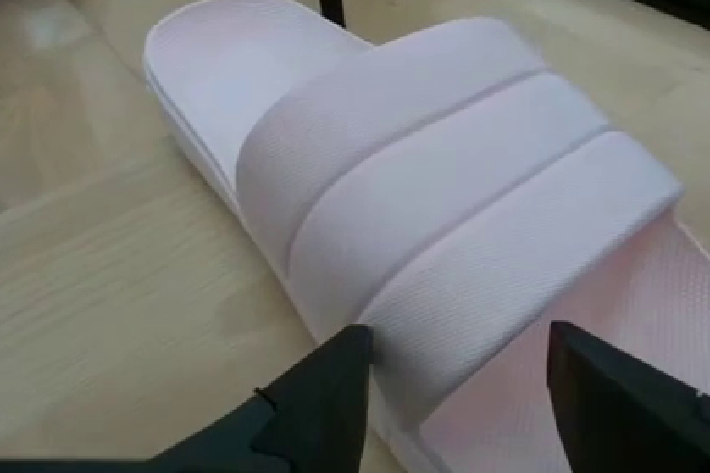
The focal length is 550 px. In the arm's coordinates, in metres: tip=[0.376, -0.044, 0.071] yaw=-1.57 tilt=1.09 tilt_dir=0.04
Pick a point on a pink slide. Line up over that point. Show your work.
Pink slide: pixel (444, 197)
Spot straight below the gripper: (456, 345)
Gap right in the image ≈ -0.001 m
Gap up in the image ≈ 0.027 m
Image right, in the arm's axes = (cos(yaw), sin(yaw)) = (cos(-1.57), sin(-1.57)) = (0.001, -1.000)
Image up, in the arm's axes = (-sin(yaw), cos(yaw)) = (1.000, 0.001)
Move = gap right × image right + gap up × image up = -0.001 × (0.001, -1.000) + 0.027 × (1.000, 0.001) = (0.027, 0.001) m
Goal = tip + move = (0.376, -0.044) + (0.027, 0.001) = (0.403, -0.043) m
Distance to move = √(0.027² + 0.001²) = 0.027 m
Lined up before the move (within 0.02 m)? 0.027 ≥ 0.02, so no
